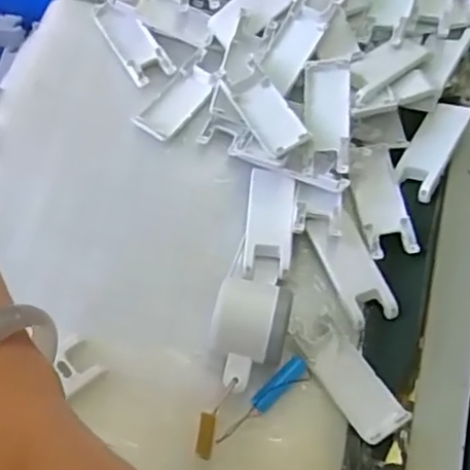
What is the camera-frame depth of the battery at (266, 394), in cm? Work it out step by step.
Opposite edges: (215, 440), (306, 363)
Actual size parallel to the image plane ≈ 8.8 cm
Size in the image = √((306 - 215)² + (440 - 363)²) = 119 px
Focal length ≈ 640 px
Depth = focal length · actual size / size in the image = 640 · 8.8 / 119 = 47.3 cm
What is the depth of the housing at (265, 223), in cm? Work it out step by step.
Opposite edges: (265, 168), (252, 276)
Actual size parallel to the image plane ≈ 9.1 cm
Size in the image = √((265 - 252)² + (276 - 168)²) = 109 px
Depth = focal length · actual size / size in the image = 640 · 9.1 / 109 = 53.4 cm
